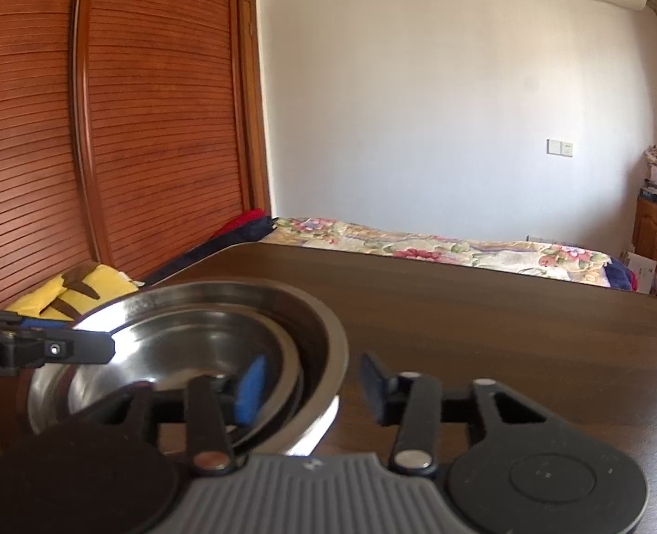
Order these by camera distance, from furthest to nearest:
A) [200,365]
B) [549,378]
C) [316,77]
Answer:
[316,77] > [549,378] > [200,365]

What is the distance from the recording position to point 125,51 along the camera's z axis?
734 millimetres

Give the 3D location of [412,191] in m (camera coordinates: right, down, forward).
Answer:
(0.528, -0.480, 2.079)

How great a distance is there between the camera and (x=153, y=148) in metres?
0.924

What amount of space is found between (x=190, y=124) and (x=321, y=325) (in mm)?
1147

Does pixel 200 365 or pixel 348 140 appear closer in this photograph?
pixel 200 365

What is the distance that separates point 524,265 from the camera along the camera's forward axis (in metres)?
1.082

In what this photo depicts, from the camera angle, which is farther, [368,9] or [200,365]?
[368,9]

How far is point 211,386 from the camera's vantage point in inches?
3.29

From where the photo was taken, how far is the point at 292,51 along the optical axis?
2.031 meters

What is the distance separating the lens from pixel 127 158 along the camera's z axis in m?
0.843

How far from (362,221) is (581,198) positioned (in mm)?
1465

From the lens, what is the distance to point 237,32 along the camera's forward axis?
1.136 metres

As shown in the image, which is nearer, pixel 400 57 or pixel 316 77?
pixel 400 57

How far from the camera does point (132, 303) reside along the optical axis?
0.175 meters

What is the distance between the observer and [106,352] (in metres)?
0.149

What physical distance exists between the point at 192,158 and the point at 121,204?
33.5 centimetres

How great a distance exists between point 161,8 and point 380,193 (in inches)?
66.09

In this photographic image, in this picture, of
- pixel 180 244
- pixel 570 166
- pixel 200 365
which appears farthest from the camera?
pixel 570 166

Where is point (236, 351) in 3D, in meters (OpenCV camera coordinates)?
(-0.049, 0.045, 0.174)

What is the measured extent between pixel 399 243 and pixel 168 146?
3.062 feet

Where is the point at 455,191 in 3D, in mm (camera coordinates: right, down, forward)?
(777, -468, 1962)

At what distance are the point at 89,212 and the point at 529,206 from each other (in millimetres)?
2138
